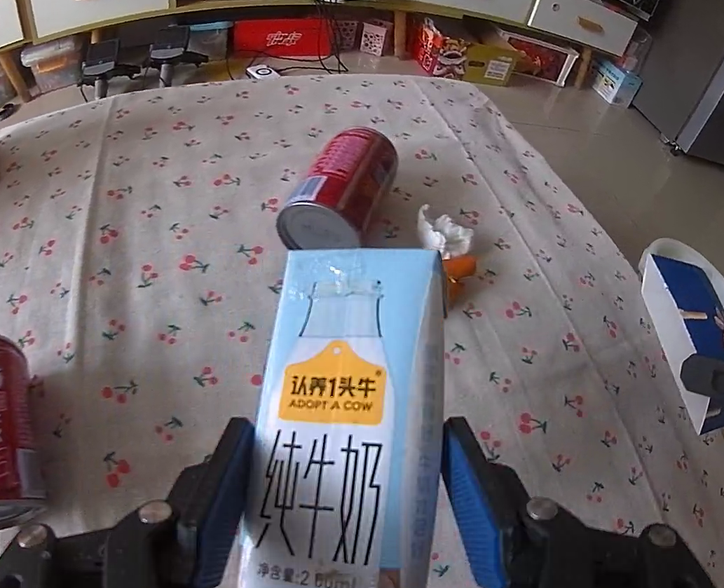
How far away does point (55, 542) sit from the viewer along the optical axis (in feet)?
0.192

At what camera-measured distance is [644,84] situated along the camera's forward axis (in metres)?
1.324

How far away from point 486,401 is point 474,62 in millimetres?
1194

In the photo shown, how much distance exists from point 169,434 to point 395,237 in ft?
0.597

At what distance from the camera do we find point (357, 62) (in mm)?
1120

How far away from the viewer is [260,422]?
107mm

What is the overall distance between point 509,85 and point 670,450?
1.299m

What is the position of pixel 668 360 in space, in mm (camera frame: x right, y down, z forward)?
(169, 33, 191)

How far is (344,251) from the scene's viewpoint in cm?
12.8

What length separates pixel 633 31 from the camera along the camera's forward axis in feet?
3.715

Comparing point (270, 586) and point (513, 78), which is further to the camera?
point (513, 78)

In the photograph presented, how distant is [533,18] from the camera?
1.081 meters

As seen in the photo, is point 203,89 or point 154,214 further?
point 203,89

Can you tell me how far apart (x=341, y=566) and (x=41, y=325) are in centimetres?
21.7

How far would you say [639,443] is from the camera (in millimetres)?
218

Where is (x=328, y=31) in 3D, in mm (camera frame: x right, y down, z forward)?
(-88, -749, 1061)
